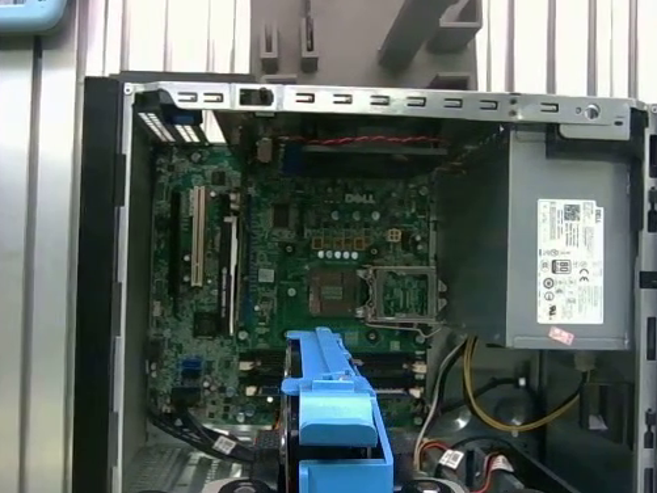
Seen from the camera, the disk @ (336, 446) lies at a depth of 12.2 centimetres.
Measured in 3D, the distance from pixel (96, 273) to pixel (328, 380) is 20.0 centimetres.
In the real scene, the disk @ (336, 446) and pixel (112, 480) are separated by 23.0 centimetres, point to point.
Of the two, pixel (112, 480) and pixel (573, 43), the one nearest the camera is pixel (112, 480).
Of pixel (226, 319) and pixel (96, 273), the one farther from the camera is pixel (226, 319).
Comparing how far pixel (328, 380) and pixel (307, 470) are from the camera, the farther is pixel (328, 380).
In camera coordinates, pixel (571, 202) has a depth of 33.5 centimetres.
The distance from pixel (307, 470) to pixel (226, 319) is 27.4 centimetres.
